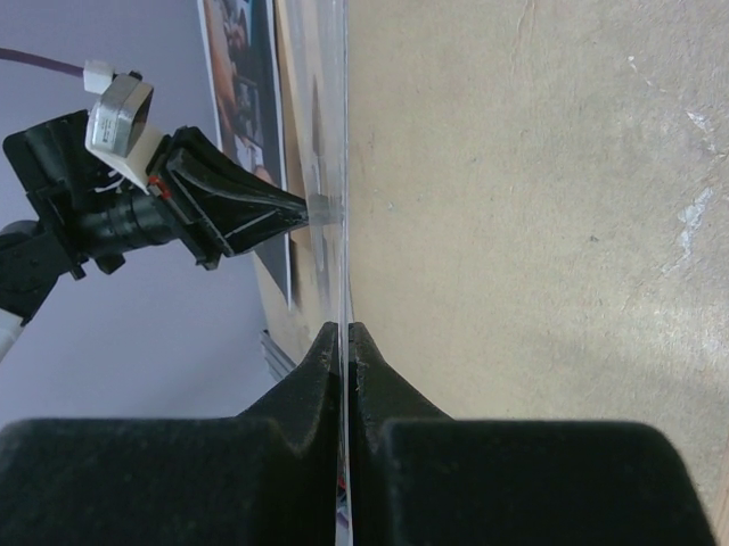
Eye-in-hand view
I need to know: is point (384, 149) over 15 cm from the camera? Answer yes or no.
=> yes
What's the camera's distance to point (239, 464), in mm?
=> 31 mm
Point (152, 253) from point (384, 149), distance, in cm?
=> 56.1 cm
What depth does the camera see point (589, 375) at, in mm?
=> 201 mm
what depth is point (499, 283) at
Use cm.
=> 23.8 cm
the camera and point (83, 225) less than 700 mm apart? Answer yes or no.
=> yes
